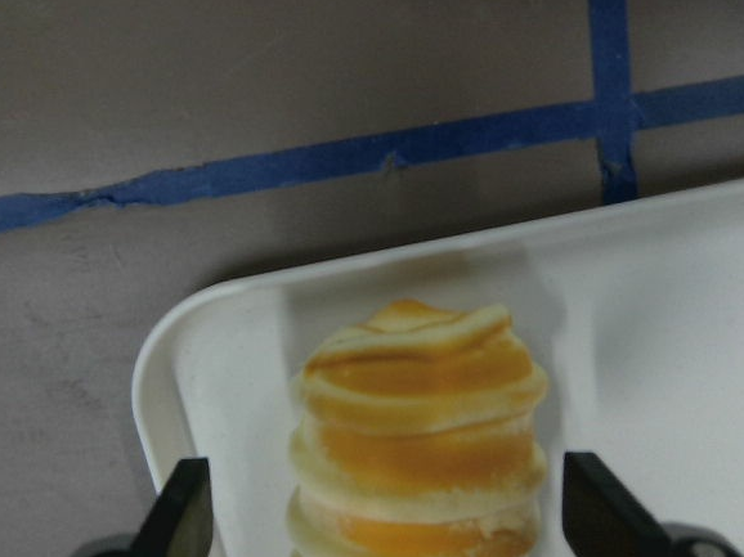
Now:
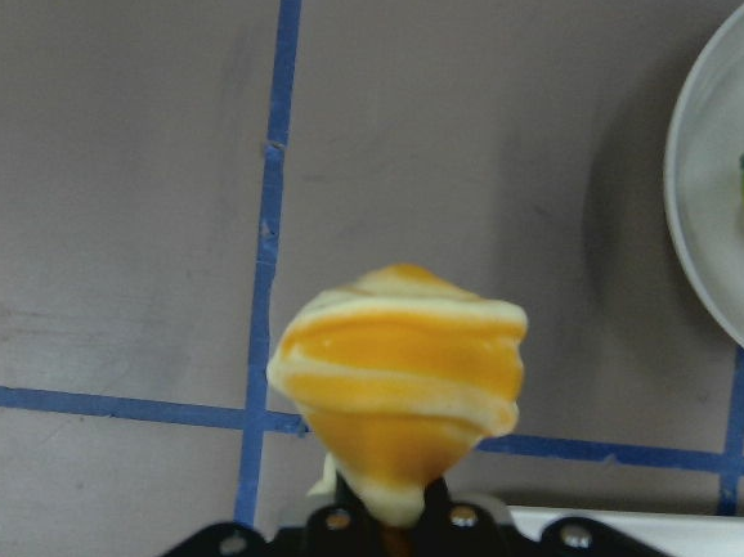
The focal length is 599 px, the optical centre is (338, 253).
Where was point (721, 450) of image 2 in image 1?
[587, 96]
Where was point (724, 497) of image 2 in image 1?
[611, 176]
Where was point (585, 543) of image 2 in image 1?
on the gripper
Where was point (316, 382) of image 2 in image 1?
moved
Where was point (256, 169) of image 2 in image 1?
out of view
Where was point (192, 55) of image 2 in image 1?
out of view
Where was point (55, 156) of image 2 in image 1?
out of view
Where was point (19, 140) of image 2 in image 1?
out of view
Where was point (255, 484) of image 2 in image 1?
out of view
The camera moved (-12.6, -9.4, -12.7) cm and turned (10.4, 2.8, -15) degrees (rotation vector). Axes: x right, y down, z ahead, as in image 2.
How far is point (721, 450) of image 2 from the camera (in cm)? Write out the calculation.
Same point in image 1: (587, 96)
Lens distortion: small
With the camera's turn undone = (587, 96) rotated by (-10.4, -2.8, 15) degrees = (566, 271)
Disparity in y = 271 - 450 = -179 px
Pixels from centre = 271 - 253 = 18 px
Depth = (focal length × move down - pixels from centre × move ahead) / disparity = (599 × (-9.4) - 18 × (-12.7)) / (-179) = (-5630.6 - (-228.6)) / (-179) = -5402 / (-179) = 30.2 cm
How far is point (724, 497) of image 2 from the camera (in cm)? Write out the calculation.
Same point in image 1: (611, 176)
Lens distortion: small
With the camera's turn undone = (611, 176) rotated by (-10.4, -2.8, 15) degrees = (574, 353)
Disparity in x = 574 - 724 = -150 px
Pixels from centre = 574 - 338 = 236 px
Depth = (focal length × move right - pixels from centre × move ahead) / disparity = (599 × (-12.6) - 236 × (-12.7)) / (-150) = (-7547.4 - (-2997.2)) / (-150) = -4550.2 / (-150) = 30.3 cm
